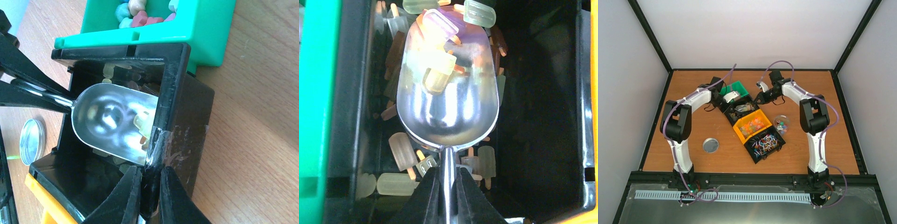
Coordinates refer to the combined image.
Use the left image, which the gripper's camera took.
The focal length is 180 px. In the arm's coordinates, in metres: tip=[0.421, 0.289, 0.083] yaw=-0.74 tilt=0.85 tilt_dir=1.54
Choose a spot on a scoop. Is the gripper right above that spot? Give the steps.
Scoop: pixel (112, 121)
Going straight down, the gripper lands at: (180, 169)
Offset right in the picture ~ -0.068 m
Offset up in the picture ~ 0.035 m
Picture right, in the arm's axes = (cos(yaw), sin(yaw)) = (cos(-0.74), sin(-0.74)) = (0.738, -0.674)
Picture up, in the arm's axes = (-sin(yaw), cos(yaw)) = (0.674, 0.738)
Move = offset right * picture right + offset up * picture up = -0.068 * (0.738, -0.674) + 0.035 * (0.674, 0.738) = (-0.027, 0.072) m
New position = tip + move = (0.421, 0.289) + (-0.027, 0.072) = (0.394, 0.361) m
Distance to move = sqrt((-0.027)**2 + 0.072**2) = 0.077 m
Lined up (within 0.02 m)? 0.077 >= 0.02, so no
